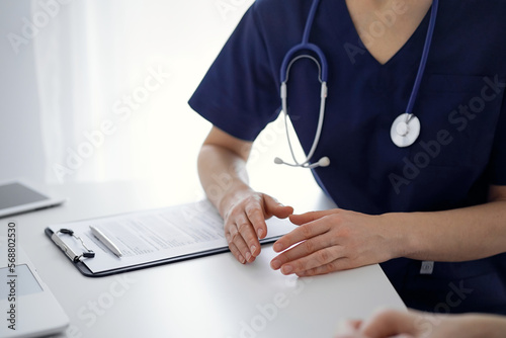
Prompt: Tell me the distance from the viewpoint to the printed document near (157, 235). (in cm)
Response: It's roughly 106.9 cm from the lens.

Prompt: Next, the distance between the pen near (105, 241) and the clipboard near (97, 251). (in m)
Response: My estimate is 0.019 m.

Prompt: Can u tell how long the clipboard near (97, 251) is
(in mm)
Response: Around 292 mm long.

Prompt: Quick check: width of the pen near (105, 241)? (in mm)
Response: Just about 9 mm.

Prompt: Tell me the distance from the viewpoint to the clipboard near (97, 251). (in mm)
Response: Close to 1020 mm.

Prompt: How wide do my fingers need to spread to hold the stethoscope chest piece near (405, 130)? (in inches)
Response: 1.9 in, roughly.

